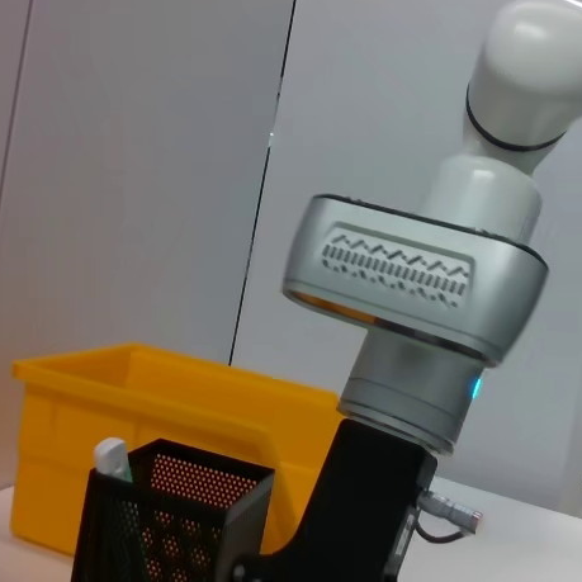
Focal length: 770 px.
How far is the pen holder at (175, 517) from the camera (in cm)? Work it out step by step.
True size ~ 9.3 cm
Opposite edges: (83, 504), (262, 533)
Size in the image = sqrt((262 - 83)**2 + (533 - 504)**2) = 181 px
Distance = focal length * true size / size in the image = 770 * 9.3 / 181 = 39.6 cm
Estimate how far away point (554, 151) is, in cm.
83.8
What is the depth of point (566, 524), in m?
0.758
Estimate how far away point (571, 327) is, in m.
0.838
